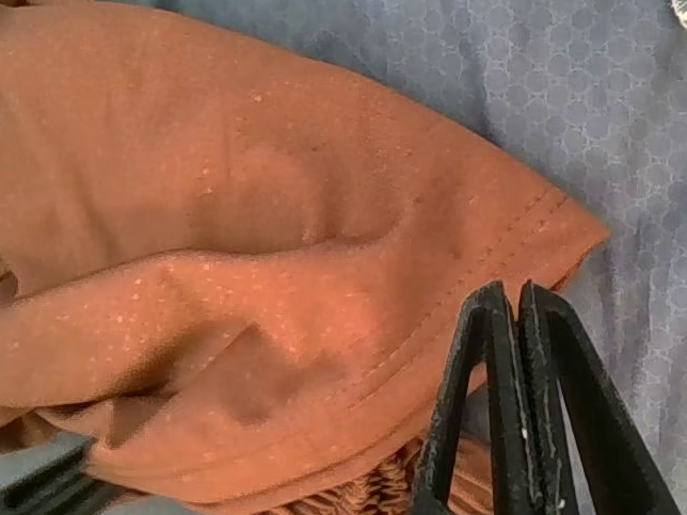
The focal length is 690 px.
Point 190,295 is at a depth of 240 mm.
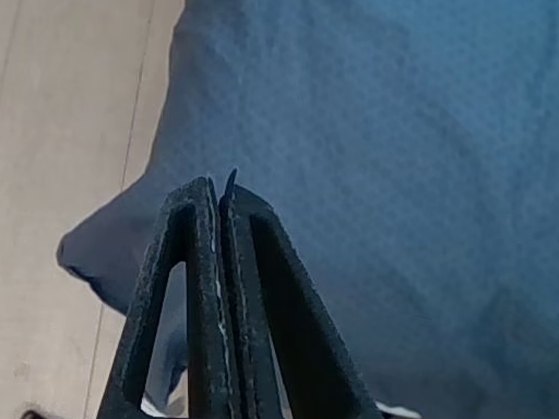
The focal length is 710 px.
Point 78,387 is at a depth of 1067 mm.
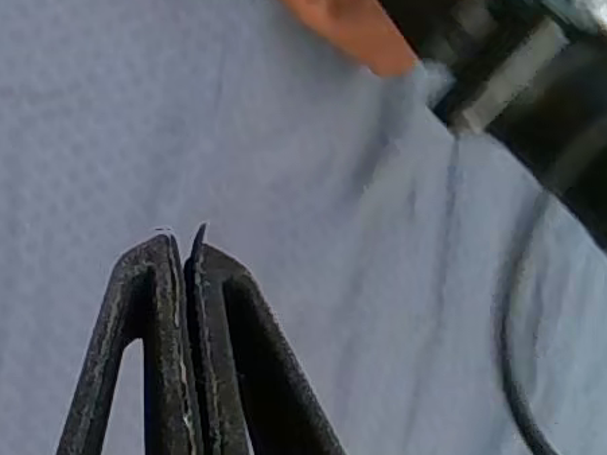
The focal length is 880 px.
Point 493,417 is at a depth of 537 mm.
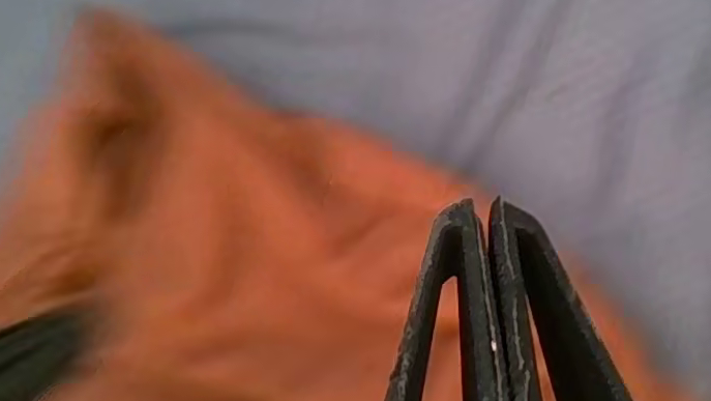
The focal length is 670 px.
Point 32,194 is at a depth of 365 mm.
